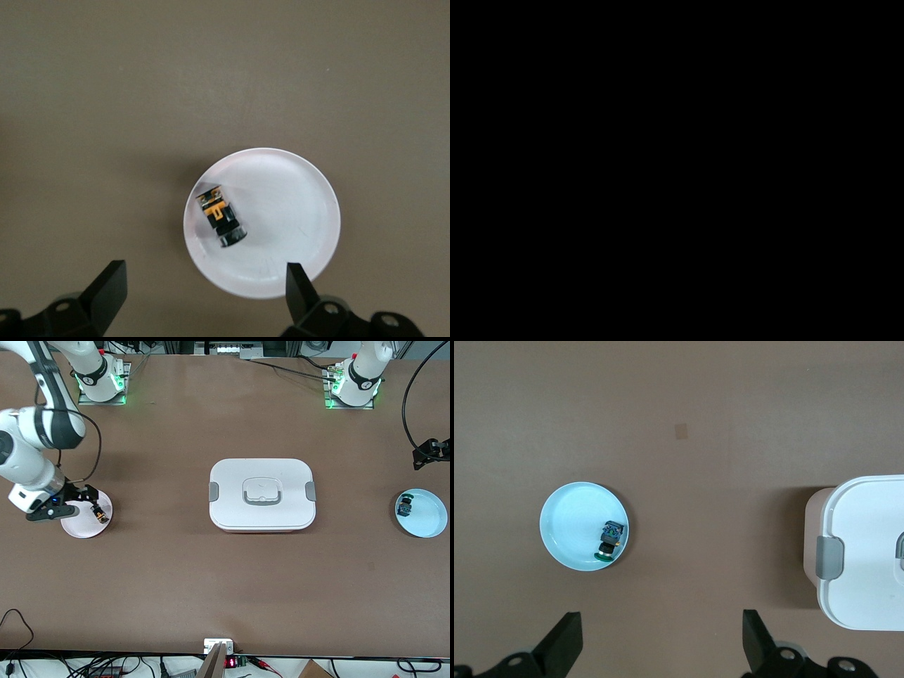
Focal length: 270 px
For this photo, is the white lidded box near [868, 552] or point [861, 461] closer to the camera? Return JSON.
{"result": "white lidded box near [868, 552]"}
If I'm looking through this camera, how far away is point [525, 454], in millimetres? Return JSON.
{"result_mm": 559}
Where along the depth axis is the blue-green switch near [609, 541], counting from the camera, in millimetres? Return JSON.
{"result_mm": 542}
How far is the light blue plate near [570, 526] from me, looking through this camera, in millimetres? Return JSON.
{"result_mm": 570}
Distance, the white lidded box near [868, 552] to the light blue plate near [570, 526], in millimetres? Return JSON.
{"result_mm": 539}
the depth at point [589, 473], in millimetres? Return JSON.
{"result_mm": 557}
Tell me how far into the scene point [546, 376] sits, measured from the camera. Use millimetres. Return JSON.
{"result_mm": 537}
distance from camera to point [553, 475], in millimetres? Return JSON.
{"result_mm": 562}
